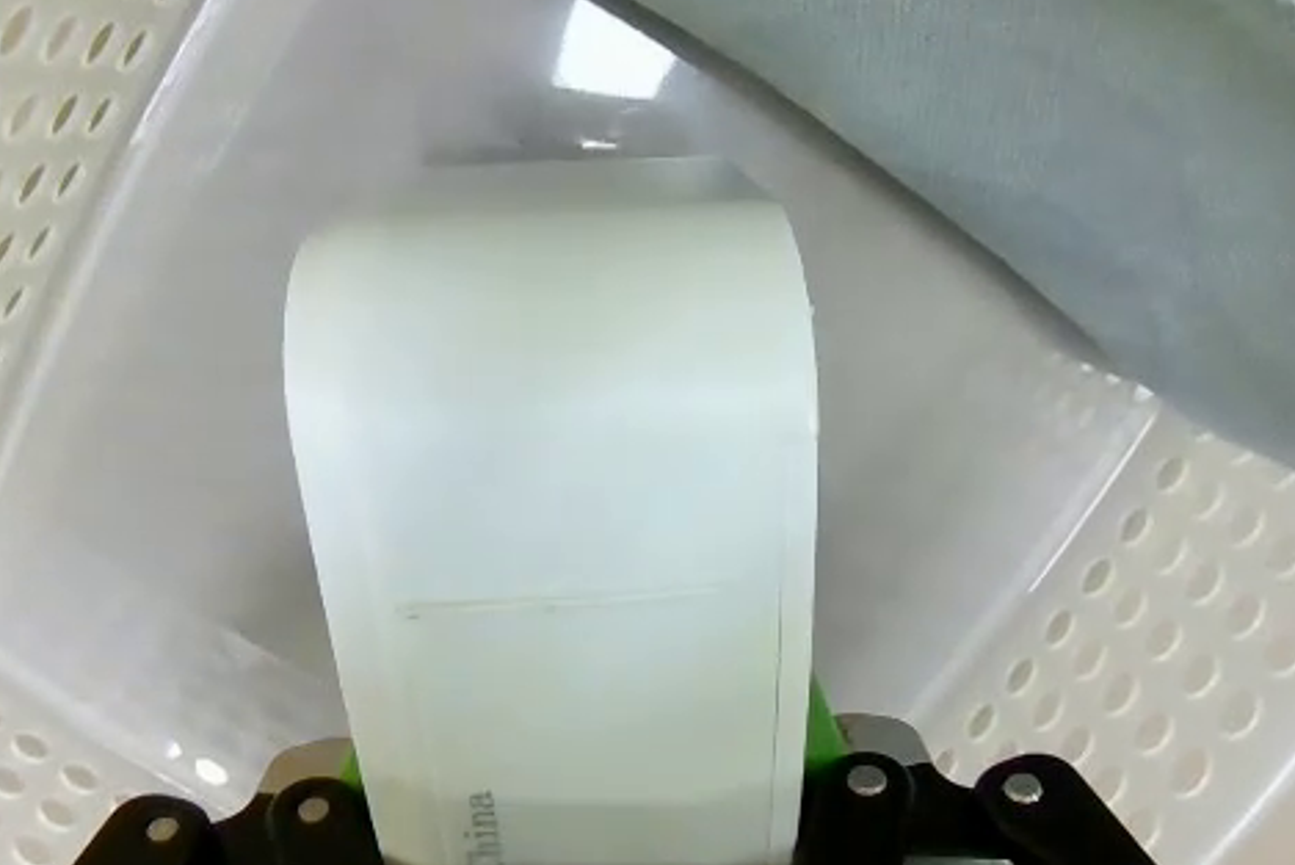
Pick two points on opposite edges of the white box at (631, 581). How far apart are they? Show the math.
Real span ~ 4.5 cm
Opposite edges: (322, 593), (814, 575)
Span in pixels = sqrt((814 - 322)**2 + (593 - 575)**2) = 492 px
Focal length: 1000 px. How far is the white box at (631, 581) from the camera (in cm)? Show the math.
Distance from the camera = focal length * real span / span in pixels = 1000 * 4.5 / 492 = 9.1 cm
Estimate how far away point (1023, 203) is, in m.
0.13
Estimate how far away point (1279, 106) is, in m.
0.08
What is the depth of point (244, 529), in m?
0.18
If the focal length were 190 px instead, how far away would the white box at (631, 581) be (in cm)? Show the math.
Distance from the camera = focal length * real span / span in pixels = 190 * 4.5 / 492 = 1.7 cm
